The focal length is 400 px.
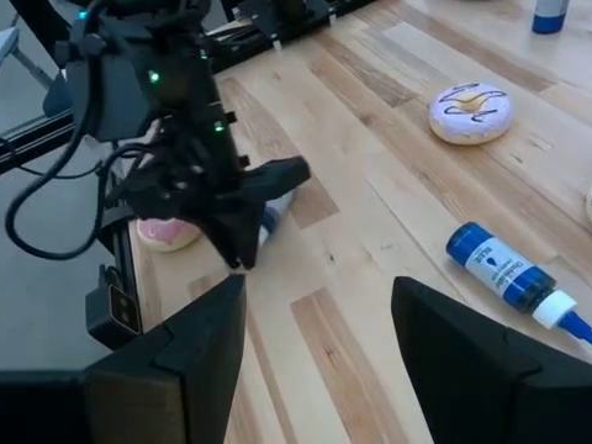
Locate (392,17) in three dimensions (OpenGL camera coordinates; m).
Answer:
(0.159, 0.336, -0.662)

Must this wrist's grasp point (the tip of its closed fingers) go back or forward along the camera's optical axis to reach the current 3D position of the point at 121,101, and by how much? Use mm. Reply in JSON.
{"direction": "forward", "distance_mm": 149}

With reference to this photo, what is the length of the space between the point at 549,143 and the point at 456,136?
0.090 meters

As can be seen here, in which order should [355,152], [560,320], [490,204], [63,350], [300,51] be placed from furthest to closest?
[63,350]
[300,51]
[355,152]
[490,204]
[560,320]

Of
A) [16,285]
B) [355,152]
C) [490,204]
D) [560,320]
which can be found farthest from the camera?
[16,285]

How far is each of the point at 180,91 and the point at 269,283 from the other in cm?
19.2

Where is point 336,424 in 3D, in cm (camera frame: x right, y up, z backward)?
(2.9, -15.0, -29.4)

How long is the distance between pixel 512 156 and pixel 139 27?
36.5cm

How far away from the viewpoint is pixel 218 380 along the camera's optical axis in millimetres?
78

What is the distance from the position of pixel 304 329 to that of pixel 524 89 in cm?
38.1

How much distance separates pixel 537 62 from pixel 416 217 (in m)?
0.284

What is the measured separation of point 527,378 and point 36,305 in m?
2.055

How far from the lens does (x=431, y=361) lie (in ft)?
0.278

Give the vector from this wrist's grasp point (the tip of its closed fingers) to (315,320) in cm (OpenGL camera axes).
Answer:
(1.0, -6.7, -24.3)

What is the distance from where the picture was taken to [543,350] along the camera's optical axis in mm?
67

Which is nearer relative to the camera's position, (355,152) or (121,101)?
(121,101)

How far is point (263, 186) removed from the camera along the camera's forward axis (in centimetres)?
30.3

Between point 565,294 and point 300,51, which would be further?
point 300,51

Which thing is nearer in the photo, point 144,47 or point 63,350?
point 144,47

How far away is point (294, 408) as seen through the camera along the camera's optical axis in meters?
0.308

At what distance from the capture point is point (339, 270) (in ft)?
1.242

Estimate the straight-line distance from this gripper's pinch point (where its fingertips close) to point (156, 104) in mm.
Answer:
207

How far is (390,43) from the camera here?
612mm

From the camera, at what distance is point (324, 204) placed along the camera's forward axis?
0.437 metres

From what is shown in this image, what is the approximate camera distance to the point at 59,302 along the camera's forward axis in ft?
5.515

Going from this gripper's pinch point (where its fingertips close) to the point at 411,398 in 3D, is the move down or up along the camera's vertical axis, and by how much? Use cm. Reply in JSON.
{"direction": "down", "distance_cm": 11.0}

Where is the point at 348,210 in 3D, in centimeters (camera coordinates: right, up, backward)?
(5.5, 1.2, -42.4)
